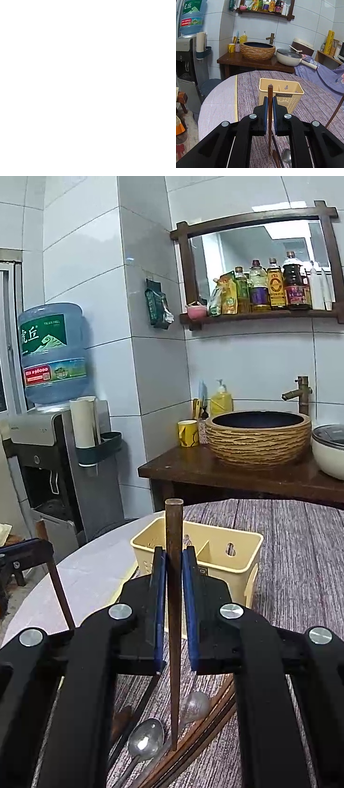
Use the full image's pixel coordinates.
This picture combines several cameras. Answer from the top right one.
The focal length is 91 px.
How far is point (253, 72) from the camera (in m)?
0.659
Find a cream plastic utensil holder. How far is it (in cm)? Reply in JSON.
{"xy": [282, 94], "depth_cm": 26.5}
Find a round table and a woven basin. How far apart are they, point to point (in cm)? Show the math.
Round table: at (219, 101), depth ≈ 35.8 cm
Woven basin: at (258, 51), depth ≈ 81.3 cm
Offset across the image ≈ 36.2 cm
Depth offset = 81.3 - 35.8 = 45.5 cm
Straight-line distance = sqrt(offset across the image^2 + depth offset^2) = sqrt(36.2^2 + 45.5^2) = 58.1 cm
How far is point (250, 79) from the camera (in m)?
0.562
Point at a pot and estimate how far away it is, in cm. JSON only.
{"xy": [289, 57], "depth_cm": 83.6}
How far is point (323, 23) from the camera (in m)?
1.059
